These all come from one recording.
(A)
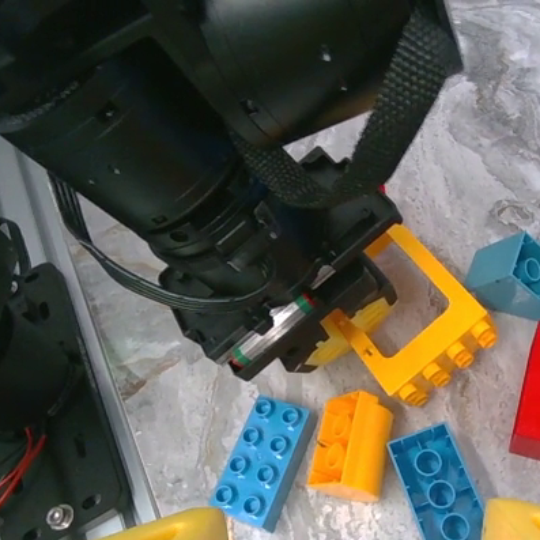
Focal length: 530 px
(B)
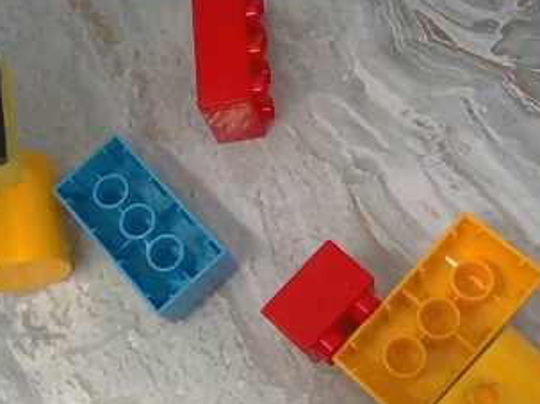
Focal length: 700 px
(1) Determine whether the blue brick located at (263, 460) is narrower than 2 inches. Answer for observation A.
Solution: Yes
